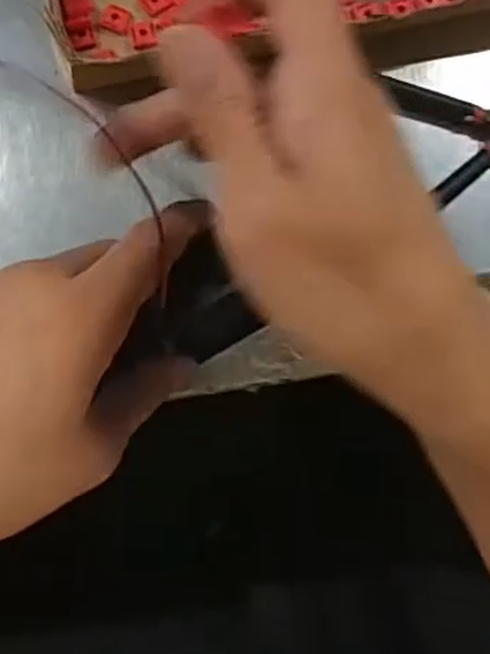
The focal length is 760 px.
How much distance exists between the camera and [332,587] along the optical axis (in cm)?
55.4

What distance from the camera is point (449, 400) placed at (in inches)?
8.42

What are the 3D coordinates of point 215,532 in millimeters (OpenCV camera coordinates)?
(-23, 137, 559)

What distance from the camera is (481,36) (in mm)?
381

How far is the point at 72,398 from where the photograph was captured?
0.241 meters

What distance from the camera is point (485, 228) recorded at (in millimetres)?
368

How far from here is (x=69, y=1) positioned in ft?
1.176

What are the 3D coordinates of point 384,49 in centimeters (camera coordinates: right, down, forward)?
(6.8, -13.6, 36.0)

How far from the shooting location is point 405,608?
0.563 metres

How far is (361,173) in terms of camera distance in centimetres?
19.2

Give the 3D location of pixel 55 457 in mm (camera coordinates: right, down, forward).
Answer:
(-59, 38, 240)

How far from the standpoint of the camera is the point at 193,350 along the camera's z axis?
0.973ft
